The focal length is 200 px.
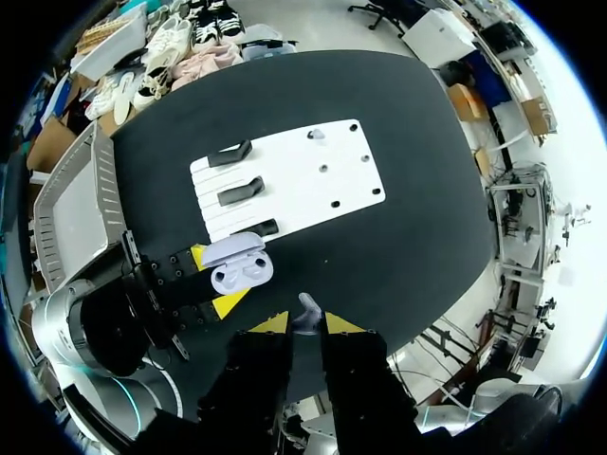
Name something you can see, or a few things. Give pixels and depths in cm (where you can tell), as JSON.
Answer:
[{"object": "open case", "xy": [237, 264], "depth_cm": 14.2}, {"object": "small lilac earbud", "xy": [313, 315]}]

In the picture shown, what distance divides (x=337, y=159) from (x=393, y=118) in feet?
0.580

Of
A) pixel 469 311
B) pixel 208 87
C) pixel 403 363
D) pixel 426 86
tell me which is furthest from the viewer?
pixel 469 311

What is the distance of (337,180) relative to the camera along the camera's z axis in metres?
0.313

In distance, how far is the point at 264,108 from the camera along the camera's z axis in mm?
285

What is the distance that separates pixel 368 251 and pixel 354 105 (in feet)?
0.921

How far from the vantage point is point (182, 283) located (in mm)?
136

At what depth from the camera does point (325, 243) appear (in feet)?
1.070

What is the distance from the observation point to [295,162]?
0.297 meters

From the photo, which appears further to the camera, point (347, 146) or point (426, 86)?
point (426, 86)

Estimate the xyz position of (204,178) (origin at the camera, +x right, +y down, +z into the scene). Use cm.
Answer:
(-16.0, -9.2, 27.1)

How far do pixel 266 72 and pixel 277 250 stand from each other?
337 mm

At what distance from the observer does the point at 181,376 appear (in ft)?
0.940

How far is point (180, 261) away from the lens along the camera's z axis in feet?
0.442

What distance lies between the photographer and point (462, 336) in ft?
4.922

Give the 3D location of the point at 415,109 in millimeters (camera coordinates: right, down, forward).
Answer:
(253, -302, 347)

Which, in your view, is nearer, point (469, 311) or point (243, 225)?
point (243, 225)

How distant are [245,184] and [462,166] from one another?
52.7 centimetres
